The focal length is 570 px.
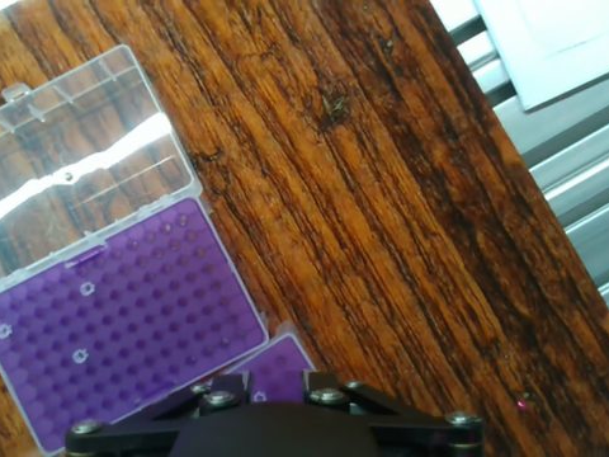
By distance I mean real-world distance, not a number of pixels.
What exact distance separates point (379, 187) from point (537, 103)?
99 mm

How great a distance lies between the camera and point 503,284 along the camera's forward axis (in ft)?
1.063

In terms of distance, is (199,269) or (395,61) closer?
(199,269)

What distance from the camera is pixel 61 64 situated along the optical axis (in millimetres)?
317

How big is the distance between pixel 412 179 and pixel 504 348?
0.349 feet

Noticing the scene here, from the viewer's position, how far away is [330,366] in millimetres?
322

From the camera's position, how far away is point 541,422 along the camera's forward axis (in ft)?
1.066

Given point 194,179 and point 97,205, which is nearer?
point 194,179

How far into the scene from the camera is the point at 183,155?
31.7 cm

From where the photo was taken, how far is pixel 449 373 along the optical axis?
0.323m

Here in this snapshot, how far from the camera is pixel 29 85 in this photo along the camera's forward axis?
0.316m

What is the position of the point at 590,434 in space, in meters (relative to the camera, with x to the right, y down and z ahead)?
(0.158, 0.114, 0.326)

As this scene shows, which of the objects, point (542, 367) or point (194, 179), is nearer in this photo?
point (194, 179)

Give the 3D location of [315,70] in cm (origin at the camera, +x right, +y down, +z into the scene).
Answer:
(0.6, -8.8, 32.0)

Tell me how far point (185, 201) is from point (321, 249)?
0.085m

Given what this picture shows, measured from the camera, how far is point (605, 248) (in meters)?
0.328

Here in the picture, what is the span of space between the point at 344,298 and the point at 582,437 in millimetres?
152

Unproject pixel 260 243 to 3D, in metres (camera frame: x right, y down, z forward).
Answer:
(-0.025, 0.008, 0.320)

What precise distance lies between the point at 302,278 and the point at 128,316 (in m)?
0.097

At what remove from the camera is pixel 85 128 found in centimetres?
31.6

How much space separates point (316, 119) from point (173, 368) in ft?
0.502
